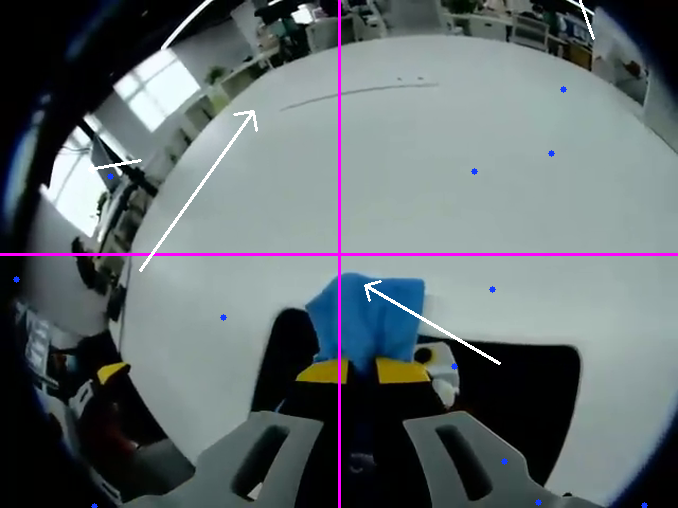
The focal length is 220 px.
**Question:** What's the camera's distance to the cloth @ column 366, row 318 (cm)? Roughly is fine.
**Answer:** 11 centimeters

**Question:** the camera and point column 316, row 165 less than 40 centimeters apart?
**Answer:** yes

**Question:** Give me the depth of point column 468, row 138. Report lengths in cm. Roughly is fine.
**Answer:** 19 centimeters

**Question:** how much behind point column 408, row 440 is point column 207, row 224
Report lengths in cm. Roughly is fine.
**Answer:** 21 centimeters

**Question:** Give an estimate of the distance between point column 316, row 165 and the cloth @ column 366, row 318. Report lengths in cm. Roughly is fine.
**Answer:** 19 centimeters

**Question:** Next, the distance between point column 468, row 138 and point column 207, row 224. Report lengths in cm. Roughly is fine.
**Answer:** 34 centimeters

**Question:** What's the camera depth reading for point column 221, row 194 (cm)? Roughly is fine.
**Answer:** 28 centimeters

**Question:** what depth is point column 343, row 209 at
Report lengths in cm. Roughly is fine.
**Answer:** 19 centimeters

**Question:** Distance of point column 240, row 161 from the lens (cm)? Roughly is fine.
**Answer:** 31 centimeters

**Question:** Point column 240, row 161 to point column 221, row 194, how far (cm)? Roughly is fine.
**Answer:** 7 centimeters

